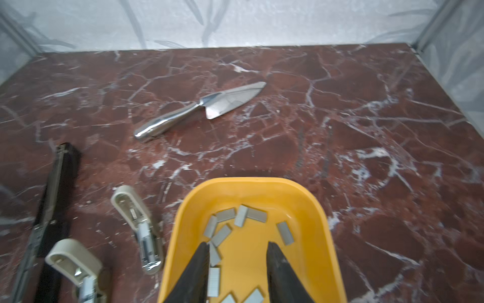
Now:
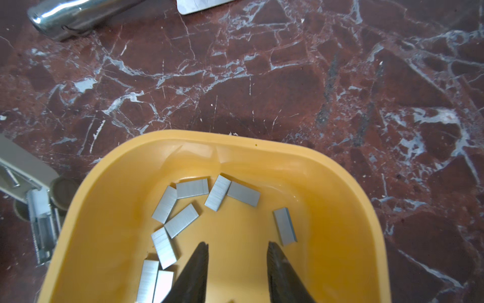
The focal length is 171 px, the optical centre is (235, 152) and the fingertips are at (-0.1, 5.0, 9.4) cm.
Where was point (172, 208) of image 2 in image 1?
[214, 228]
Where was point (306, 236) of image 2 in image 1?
[299, 238]
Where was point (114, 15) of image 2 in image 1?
[174, 125]
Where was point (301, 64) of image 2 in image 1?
[281, 135]
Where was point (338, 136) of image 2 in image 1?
[311, 173]
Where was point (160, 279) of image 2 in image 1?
[211, 274]
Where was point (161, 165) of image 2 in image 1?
[207, 203]
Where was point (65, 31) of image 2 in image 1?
[149, 138]
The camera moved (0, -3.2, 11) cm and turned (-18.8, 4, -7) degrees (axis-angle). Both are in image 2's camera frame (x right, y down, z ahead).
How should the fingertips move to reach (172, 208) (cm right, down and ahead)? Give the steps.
Match in image 1: (214, 228)
Lens distortion: small, but non-square pixels can throw off triangulation
Depth by eye: about 14.7 cm
Right of the camera: about -5.5 cm
Down from the camera: about 4.5 cm
From the fingertips = (right, down, depth) - fingertips = (-5.5, 4.5, 14.7) - (-0.1, 5.0, 9.4) = (-5.4, -0.5, 5.3) cm
Between the fingers? no
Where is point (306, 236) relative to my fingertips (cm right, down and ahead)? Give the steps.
Match in image 1: (299, 238)
Lens distortion: small
Without the rotation = (299, 238) rotated by (18.8, -4, 7) degrees = (274, 180)
Disparity in y = 180 - 236 = -56 px
Pixels from centre = 180 - 152 = 28 px
Depth = (focal length * move down - pixels from centre * move ahead) / disparity = (171 * (-3.2) - 28 * 11) / (-56) = (-547.2 - 308) / (-56) = -855.2 / (-56) = 15.3 cm
Right of the camera: about 6.4 cm
Down from the camera: about 7.1 cm
From the fingertips = (right, down, depth) - fingertips = (6.4, 7.1, 15.3) - (-0.1, 5.0, 9.4) = (6.5, 2.1, 5.9) cm
Between the fingers? no
